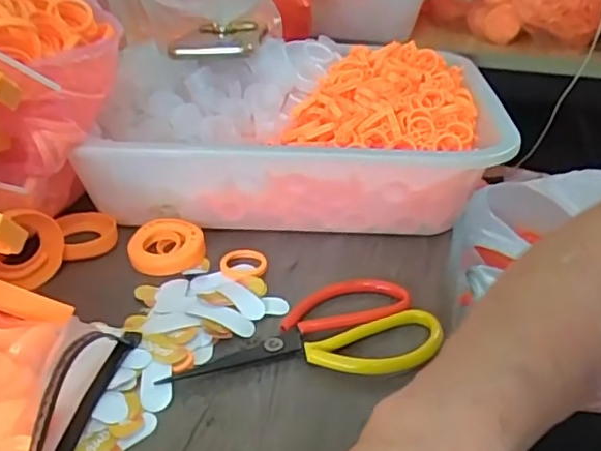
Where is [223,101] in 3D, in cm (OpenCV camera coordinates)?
(-6.9, -11.1, 55.5)

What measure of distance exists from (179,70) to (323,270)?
227 millimetres

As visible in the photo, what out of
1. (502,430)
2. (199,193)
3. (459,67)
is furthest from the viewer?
(459,67)

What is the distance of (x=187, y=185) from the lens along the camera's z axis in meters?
0.473

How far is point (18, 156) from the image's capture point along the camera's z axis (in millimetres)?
434

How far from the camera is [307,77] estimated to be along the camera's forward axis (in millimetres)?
577

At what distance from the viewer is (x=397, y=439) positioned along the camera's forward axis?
22.2 centimetres

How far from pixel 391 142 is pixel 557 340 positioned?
27.8cm

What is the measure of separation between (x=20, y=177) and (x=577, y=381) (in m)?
0.378

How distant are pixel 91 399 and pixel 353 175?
0.232 m

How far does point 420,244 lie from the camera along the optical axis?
1.642ft

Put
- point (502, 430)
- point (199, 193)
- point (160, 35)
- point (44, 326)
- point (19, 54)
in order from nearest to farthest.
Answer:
point (502, 430)
point (44, 326)
point (19, 54)
point (199, 193)
point (160, 35)

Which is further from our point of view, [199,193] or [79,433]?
[199,193]

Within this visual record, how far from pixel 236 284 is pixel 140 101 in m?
0.215

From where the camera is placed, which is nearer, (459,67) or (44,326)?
(44,326)

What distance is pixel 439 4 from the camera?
3.363 ft

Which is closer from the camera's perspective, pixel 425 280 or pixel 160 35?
pixel 425 280

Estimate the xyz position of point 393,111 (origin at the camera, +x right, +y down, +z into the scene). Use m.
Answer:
(0.080, -0.098, 0.527)

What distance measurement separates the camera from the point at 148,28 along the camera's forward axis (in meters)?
0.663

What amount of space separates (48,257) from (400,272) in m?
0.265

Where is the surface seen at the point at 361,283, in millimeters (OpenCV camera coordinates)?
(44, 42, 442)

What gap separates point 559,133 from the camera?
1.006 metres

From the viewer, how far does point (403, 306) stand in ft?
1.363
